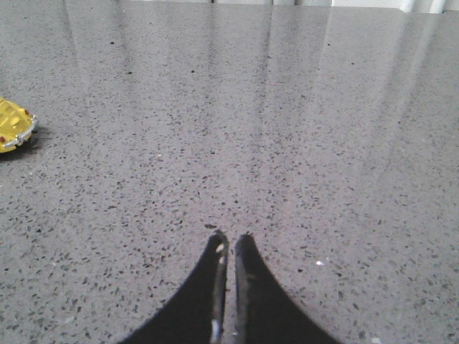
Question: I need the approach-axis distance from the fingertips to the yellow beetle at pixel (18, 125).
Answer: 0.124 m ahead.

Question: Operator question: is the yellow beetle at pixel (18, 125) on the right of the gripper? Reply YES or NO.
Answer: NO

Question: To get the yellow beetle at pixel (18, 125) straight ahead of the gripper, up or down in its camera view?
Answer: Up, in its own frame.

